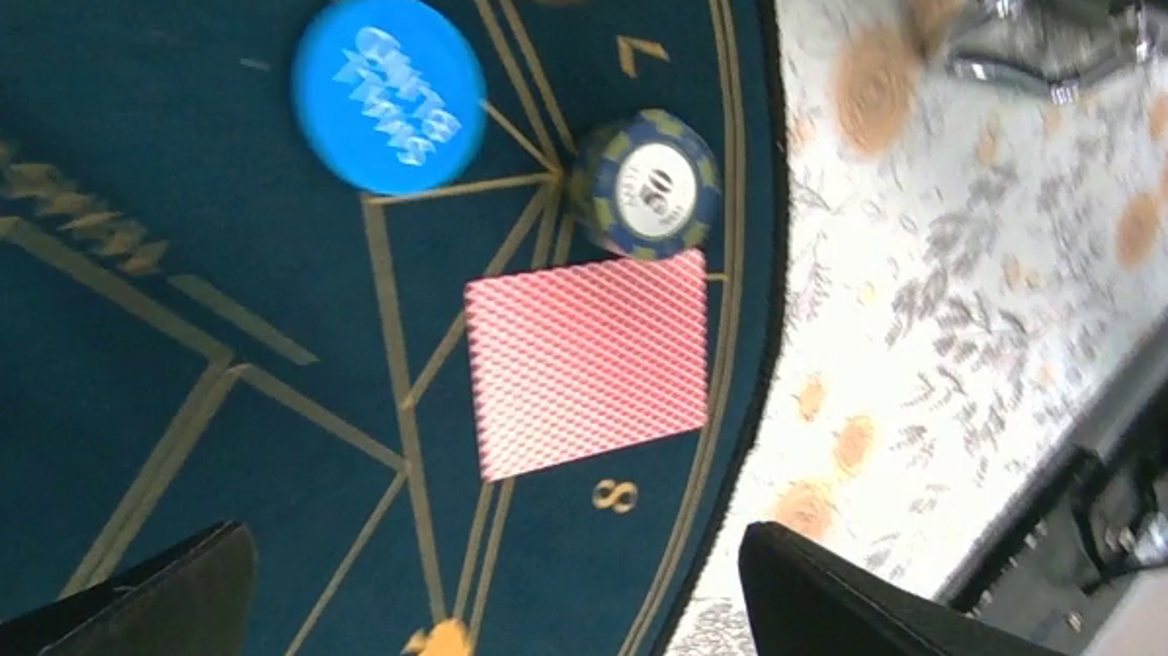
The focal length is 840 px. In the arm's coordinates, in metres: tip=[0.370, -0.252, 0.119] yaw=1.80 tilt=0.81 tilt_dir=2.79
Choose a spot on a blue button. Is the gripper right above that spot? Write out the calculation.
Blue button: pixel (385, 69)
Where the gripper would land: (325, 421)
Gap right in the image ≈ 0.017 m
Gap up in the image ≈ 0.092 m
Image right, in the arm's axes = (cos(yaw), sin(yaw)) = (cos(1.80), sin(1.80)) = (-0.227, 0.974)
Image up, in the arm's axes = (-sin(yaw), cos(yaw)) = (-0.974, -0.227)
Move = gap right × image right + gap up × image up = 0.017 × (-0.227, 0.974) + 0.092 × (-0.974, -0.227) = (-0.093, -0.004) m
Target = tip + move = (0.370, -0.252) + (-0.093, -0.004) = (0.277, -0.256) m
Length of the move = √((-0.093)² + (-0.004)²) = 0.093 m
Lined up (within 0.02 m)? 0.093 ≥ 0.02, so no
